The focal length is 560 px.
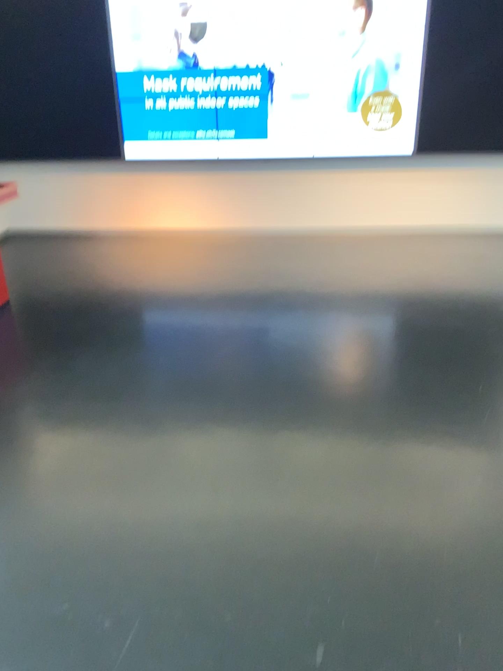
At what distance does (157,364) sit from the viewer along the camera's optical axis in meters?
3.47

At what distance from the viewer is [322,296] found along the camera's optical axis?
4.62m

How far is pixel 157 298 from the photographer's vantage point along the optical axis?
4.57 meters

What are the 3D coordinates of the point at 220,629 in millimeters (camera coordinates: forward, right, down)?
(1800, -98, 972)

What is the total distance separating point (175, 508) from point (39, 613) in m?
0.63

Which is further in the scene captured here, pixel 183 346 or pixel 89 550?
pixel 183 346

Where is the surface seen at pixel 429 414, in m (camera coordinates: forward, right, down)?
(2.93, 0.94, 0.45)

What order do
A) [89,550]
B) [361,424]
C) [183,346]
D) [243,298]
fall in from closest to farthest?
[89,550] < [361,424] < [183,346] < [243,298]

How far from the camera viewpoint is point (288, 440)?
2.73 m

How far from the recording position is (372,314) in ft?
13.7

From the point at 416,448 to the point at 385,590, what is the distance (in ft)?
2.84

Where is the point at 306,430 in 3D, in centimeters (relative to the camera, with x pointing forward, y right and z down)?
(281, 28, 51)

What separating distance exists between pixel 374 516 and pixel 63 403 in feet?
5.80

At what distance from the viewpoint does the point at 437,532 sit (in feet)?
7.11

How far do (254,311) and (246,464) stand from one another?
1815mm

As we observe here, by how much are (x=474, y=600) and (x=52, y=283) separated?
4103 mm

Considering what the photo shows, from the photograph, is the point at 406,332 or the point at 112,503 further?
the point at 406,332

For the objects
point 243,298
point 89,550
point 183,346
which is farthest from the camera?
point 243,298

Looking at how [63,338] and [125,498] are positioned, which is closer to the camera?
[125,498]

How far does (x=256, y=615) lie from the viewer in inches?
72.7

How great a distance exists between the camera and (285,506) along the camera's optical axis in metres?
2.31

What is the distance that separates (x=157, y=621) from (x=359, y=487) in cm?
100

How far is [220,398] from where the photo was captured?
122 inches
